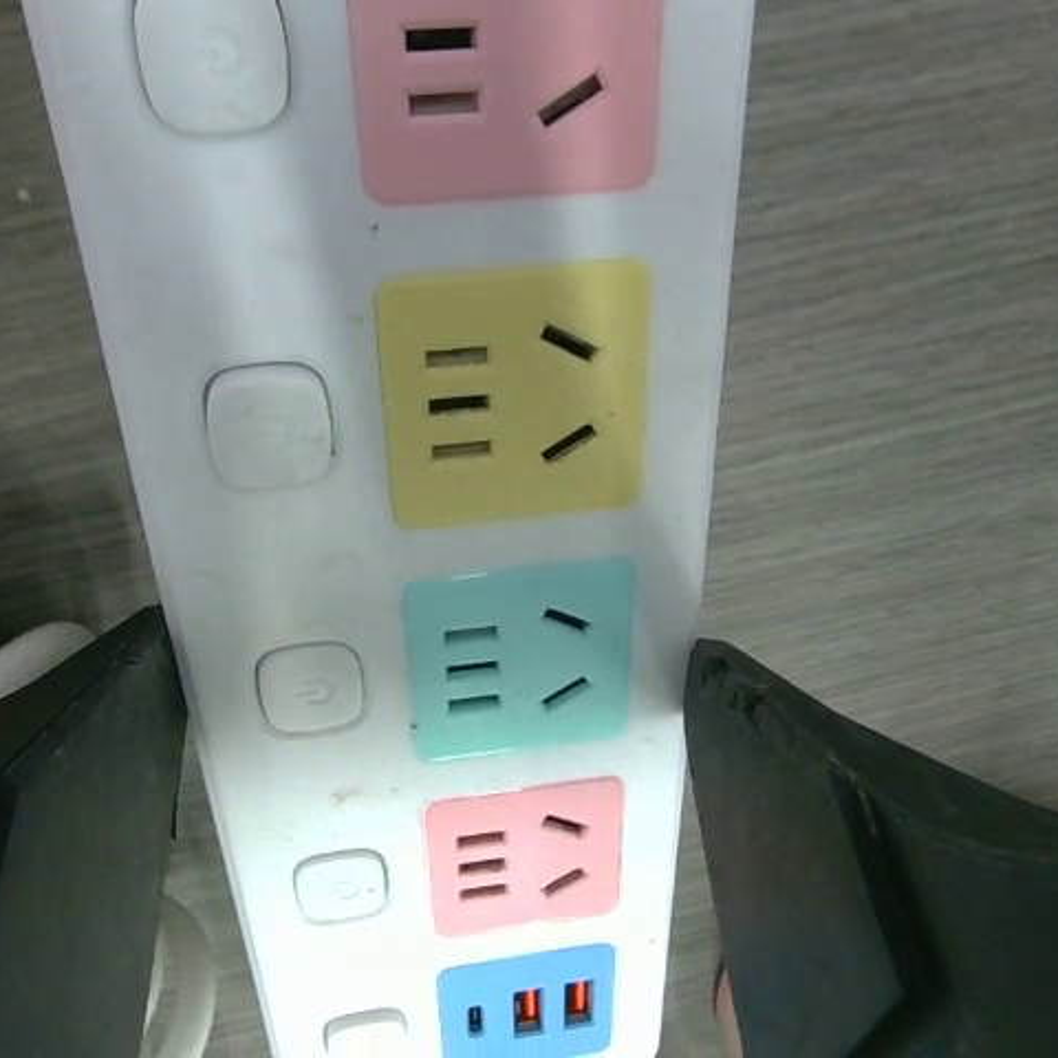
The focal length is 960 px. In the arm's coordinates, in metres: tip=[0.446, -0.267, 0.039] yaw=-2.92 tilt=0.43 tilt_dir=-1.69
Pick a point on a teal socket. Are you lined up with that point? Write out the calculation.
Teal socket: pixel (519, 657)
Where the gripper would land: (448, 648)
Gap right in the image ≈ 0.007 m
Gap up in the image ≈ 0.012 m
Image right, in the arm's axes = (cos(yaw), sin(yaw)) = (cos(-2.92), sin(-2.92)) = (-0.976, -0.220)
Image up, in the arm's axes = (-sin(yaw), cos(yaw)) = (0.220, -0.976)
Move = gap right × image right + gap up × image up = 0.007 × (-0.976, -0.220) + 0.012 × (0.220, -0.976) = (-0.004, -0.013) m
New position = tip + move = (0.446, -0.267) + (-0.004, -0.013) = (0.442, -0.280) m
Length of the move = √((-0.004)² + (-0.013)²) = 0.014 m
Lined up (within 0.02 m)? 0.014 < 0.02, so yes
